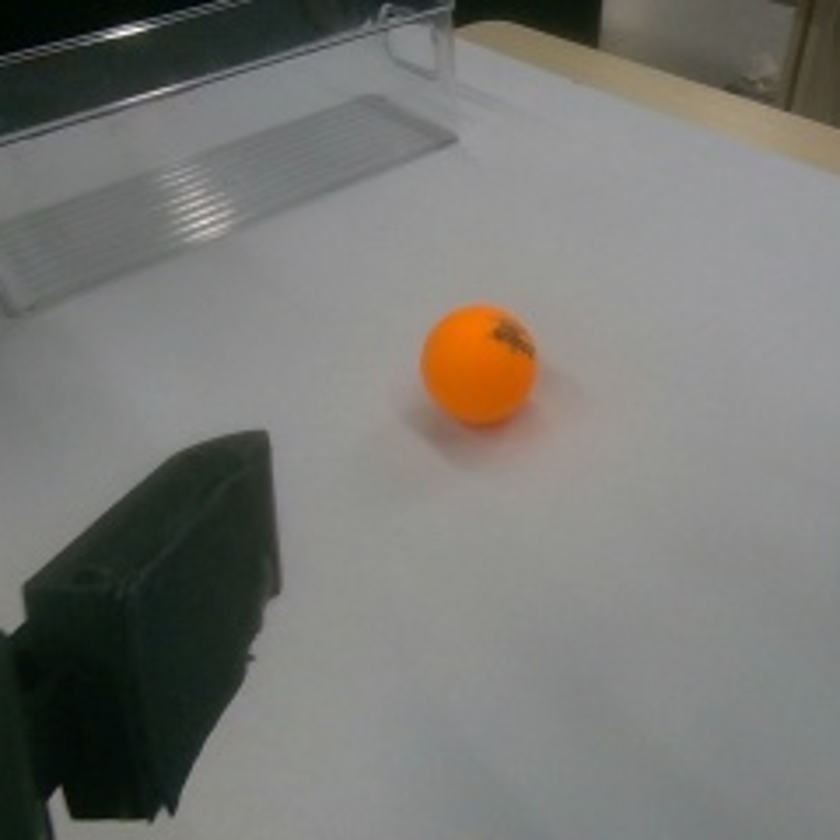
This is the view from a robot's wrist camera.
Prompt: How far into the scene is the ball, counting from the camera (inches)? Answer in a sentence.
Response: From where the picture was taken, the ball is about 9.7 inches away.

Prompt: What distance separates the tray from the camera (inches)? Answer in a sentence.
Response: The camera is separated from the tray by 13.4 inches.

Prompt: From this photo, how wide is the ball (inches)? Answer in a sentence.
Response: The width of the ball is 1.5 inches.

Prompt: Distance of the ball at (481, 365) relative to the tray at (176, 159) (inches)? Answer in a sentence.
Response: From the tray to the ball it is 7.7 inches.

